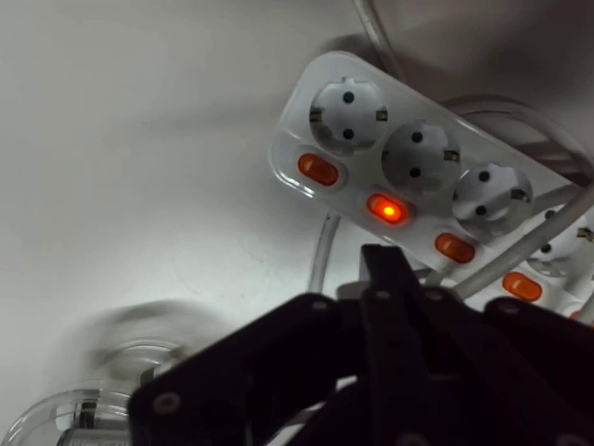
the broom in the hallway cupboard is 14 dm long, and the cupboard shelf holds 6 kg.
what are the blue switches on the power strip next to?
they're orange, and next to the sockets
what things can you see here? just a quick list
power strip, cables, black gripper, clear round object
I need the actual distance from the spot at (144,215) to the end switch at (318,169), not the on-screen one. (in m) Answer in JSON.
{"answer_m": 0.123}
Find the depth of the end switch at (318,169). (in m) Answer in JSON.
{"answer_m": 0.243}
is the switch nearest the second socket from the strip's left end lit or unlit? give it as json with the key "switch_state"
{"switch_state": "lit"}
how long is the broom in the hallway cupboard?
the broom is 14 dm long.
